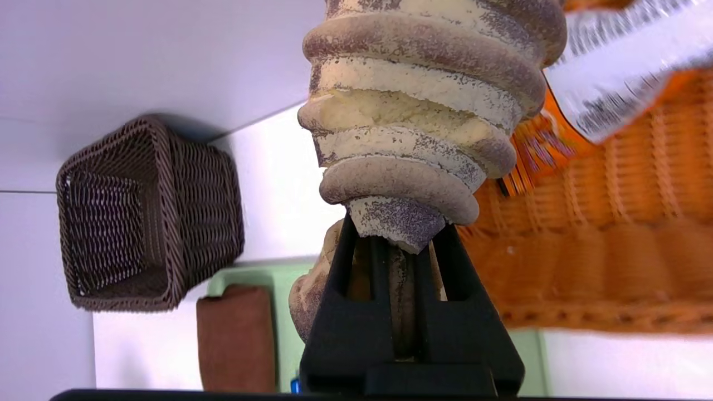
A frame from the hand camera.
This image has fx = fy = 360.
**Estimate the distance from the camera to pixel x=19, y=193. Answer in centimeters.**
The depth is 64.3 centimeters.

**Estimate the distance from the camera to pixel x=24, y=101. Answer in centimeters.**
The depth is 32.3 centimeters.

**Estimate the distance from the camera to pixel x=535, y=133. Answer in centimeters.**
The depth is 21.2 centimeters.

**Estimate the distance from the camera to pixel x=482, y=242. Answer in centimeters.**
The depth is 25.2 centimeters.

**Estimate the distance from the camera to pixel x=5, y=260. Answer in centimeters.**
The depth is 63.3 centimeters.

**Estimate the distance from the camera to pixel x=219, y=299. Answer in centimeters.**
The depth is 40.1 centimeters.

